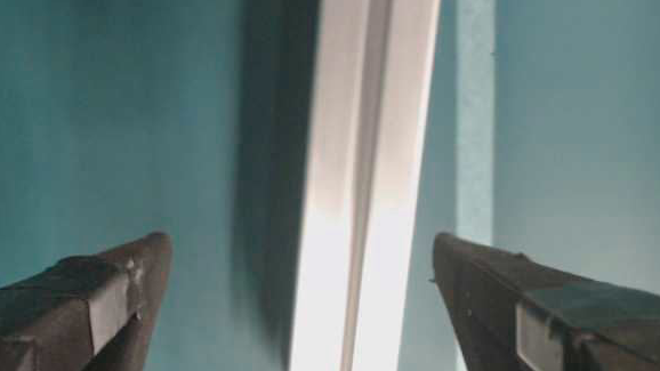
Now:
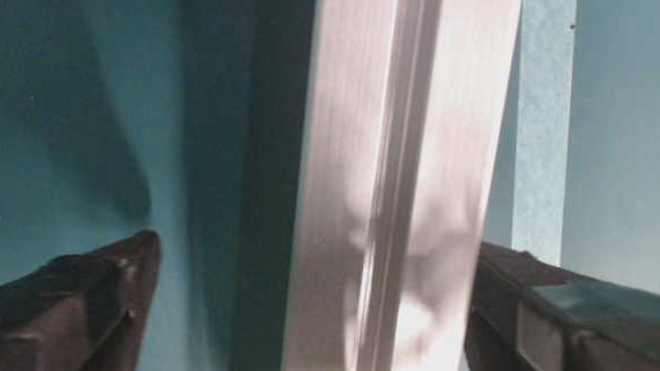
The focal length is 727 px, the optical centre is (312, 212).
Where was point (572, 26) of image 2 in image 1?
[492, 54]
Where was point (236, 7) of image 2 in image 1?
[265, 45]
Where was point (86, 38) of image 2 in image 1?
[163, 67]
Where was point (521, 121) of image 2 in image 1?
[460, 119]
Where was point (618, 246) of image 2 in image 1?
[532, 206]
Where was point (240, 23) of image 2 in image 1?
[267, 55]
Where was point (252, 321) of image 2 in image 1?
[277, 263]
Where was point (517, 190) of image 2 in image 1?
[460, 167]
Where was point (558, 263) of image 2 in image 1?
[491, 218]
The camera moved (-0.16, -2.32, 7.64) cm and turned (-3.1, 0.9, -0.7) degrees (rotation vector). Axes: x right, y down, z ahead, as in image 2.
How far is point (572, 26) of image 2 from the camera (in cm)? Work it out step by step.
Same point in image 1: (492, 54)
Lens distortion: small
Without the rotation = (492, 54) rotated by (3.1, -0.9, 0.7) degrees = (484, 15)
Disparity in x = 484 - 572 = -88 px
Pixels from centre = 484 - 312 = 172 px
Depth = (focal length * move right - pixels from centre * move ahead) / disparity = (727 * (-0.16) - 172 * 7.64) / (-88) = (-116.32 - 1314.08) / (-88) = -1430.4 / (-88) = 16.3 cm
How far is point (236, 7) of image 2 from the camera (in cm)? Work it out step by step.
Same point in image 1: (265, 45)
Lens distortion: small
Without the rotation = (265, 45) rotated by (3.1, -0.9, 0.7) degrees = (255, 2)
Disparity in x = 255 - 236 = 19 px
Pixels from centre = 255 - 312 = -57 px
Depth = (focal length * move right - pixels from centre * move ahead) / disparity = (727 * (-0.16) - (-57) * 7.64) / 19 = (-116.32 - (-435.48)) / 19 = 319.16 / 19 = 16.8 cm
